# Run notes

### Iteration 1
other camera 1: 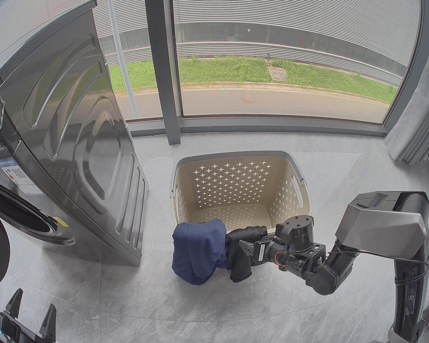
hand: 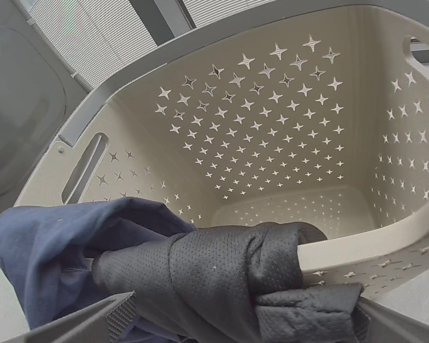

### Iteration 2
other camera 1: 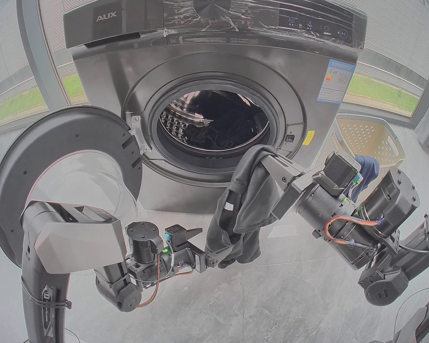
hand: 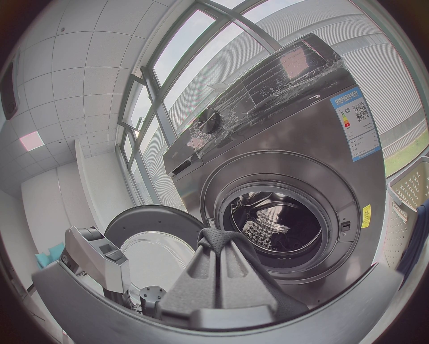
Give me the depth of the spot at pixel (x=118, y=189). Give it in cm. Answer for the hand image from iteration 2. 286.0 centimeters
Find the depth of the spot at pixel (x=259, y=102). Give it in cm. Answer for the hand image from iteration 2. 18.0 centimeters
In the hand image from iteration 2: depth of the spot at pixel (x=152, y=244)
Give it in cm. 30.3 centimeters
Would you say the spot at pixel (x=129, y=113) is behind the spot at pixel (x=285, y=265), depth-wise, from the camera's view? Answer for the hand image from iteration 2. yes
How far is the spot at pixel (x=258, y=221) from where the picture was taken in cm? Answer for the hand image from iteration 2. 60.5 centimeters
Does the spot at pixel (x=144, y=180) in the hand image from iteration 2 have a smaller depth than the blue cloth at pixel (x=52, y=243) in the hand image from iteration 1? no
